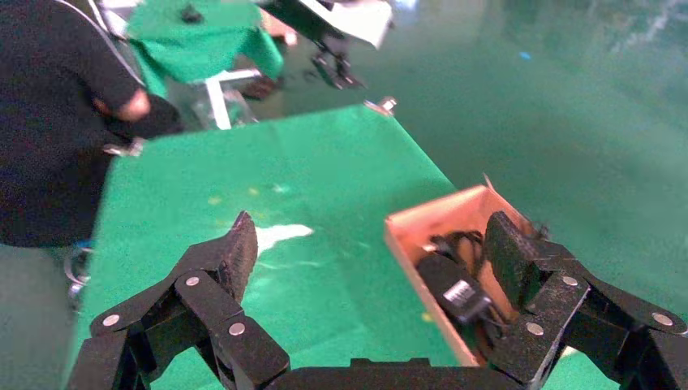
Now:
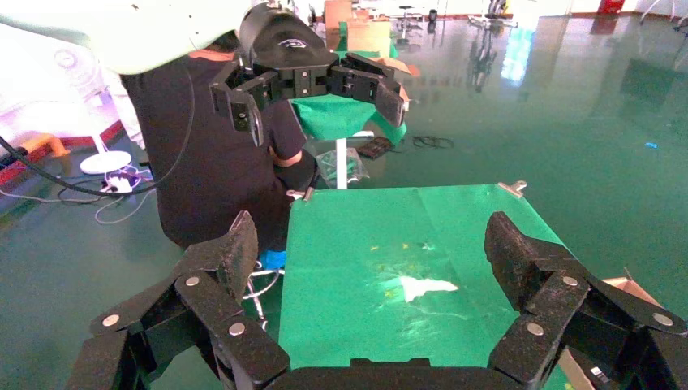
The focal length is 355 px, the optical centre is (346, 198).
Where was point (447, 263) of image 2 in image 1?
[301, 204]
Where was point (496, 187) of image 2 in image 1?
[363, 107]
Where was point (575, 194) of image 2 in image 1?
[462, 111]
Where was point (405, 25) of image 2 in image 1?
out of view
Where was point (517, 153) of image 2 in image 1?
[407, 77]
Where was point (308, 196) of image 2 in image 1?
[137, 149]
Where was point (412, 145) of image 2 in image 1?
[303, 80]
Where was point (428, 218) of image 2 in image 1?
[284, 154]
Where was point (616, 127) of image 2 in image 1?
[495, 42]
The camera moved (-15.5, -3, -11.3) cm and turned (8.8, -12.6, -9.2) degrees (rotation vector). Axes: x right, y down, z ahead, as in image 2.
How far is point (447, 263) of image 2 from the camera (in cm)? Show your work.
In image 1: (301, 204)
Lens distortion: small
Without the rotation = (301, 204) rotated by (-8.8, 12.6, 9.2) degrees = (374, 258)
Parallax in x = 374 - 447 = -73 px
Pixels from centre = 374 - 346 = 28 px
Depth = (focal length * move right - pixels from centre * move ahead) / parallax = (355 * (-15.5) - 28 * (-11.3)) / (-73) = (-5502.5 - (-316.4)) / (-73) = -5186.1 / (-73) = 71.0 cm
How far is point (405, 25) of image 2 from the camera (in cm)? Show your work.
In image 1: out of view, so can't triangulate
Depth: about 509.9 cm
